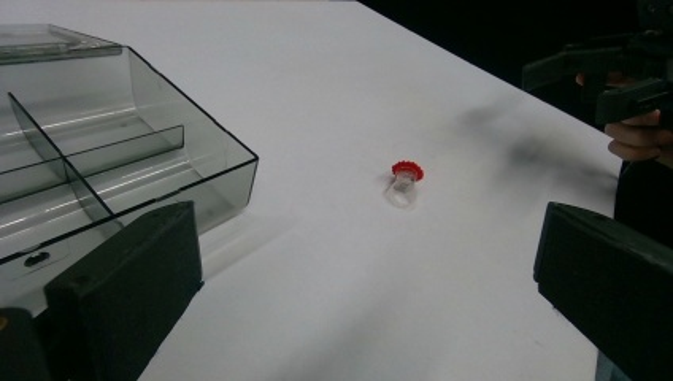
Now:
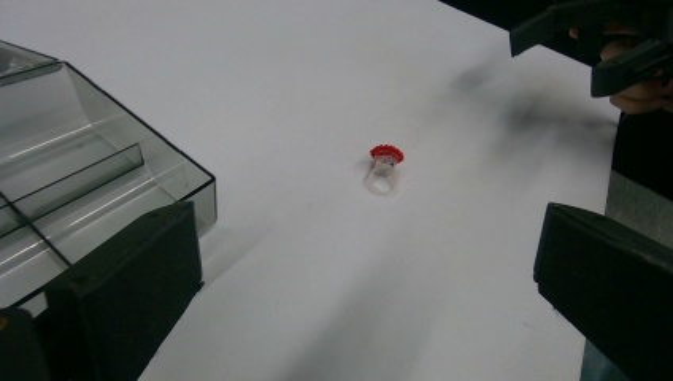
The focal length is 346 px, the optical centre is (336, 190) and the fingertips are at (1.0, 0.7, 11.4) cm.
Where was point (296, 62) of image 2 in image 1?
[326, 84]
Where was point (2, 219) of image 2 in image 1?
[47, 173]
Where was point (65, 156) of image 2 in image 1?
[106, 132]
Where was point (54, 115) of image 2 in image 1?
[103, 96]
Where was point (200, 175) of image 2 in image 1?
[243, 154]
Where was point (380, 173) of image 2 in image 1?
[399, 188]
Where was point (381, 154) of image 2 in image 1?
[402, 169]
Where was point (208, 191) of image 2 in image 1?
[247, 169]
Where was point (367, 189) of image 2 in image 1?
[387, 200]
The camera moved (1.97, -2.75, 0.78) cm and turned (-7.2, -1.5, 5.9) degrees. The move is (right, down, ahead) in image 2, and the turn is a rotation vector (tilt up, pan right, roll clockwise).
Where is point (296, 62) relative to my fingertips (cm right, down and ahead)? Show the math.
Match in image 1: (326, 84)
Lens distortion: small
Corrected for the turn = (326, 84) rotated by (7.2, 1.5, -5.9) degrees = (321, 36)
Parallax in y = 36 − 62 = -26 px
Pixels from centre = 36 − 190 = -154 px
Depth = (focal length × move down − pixels from centre × move ahead) / parallax = (346 × (-2.75) − (-154) × 0.78) / (-26) = (-951.5 − (-120.12)) / (-26) = -831.38 / (-26) = 32.0 cm
Right of the camera = (x − centre x) × depth / focal length = (296 − 336) × 32.0 / 346 = -3.7 cm
Down from the camera = (y − centre y) × depth / focal length = (62 − 190) × 32.0 / 346 = -11.8 cm
Offset = (right, down, depth) − fingertips = (-3.7, -11.8, 32.0) − (1.0, 0.7, 11.4) = (-4.7, -12.5, 20.6) cm
Would closing now pinch that exact spot? no
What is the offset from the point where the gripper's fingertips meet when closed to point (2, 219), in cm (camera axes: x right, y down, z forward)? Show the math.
Match in image 1: (47, 173)
Lens distortion: small
Corrected for the turn = (47, 173) rotated by (7.2, 1.5, -5.9) degrees = (57, 159)
Parallax in y = 159 − 219 = -60 px
Pixels from centre = 159 − 190 = -31 px
Depth = (focal length × move down − pixels from centre × move ahead) / parallax = (346 × (-2.75) − (-31) × 0.78) / (-60) = (-951.5 − (-24.18)) / (-60) = -927.32 / (-60) = 15.5 cm
Right of the camera = (x − centre x) × depth / focal length = (2 − 336) × 15.5 / 346 = -15.0 cm
Down from the camera = (y − centre y) × depth / focal length = (219 − 190) × 15.5 / 346 = 1.3 cm
Offset = (right, down, depth) − fingertips = (-15.0, 1.3, 15.5) − (1.0, 0.7, 11.4) = (-16.0, 0.6, 4.1) cm
Would closing now pinch that exact spot? no
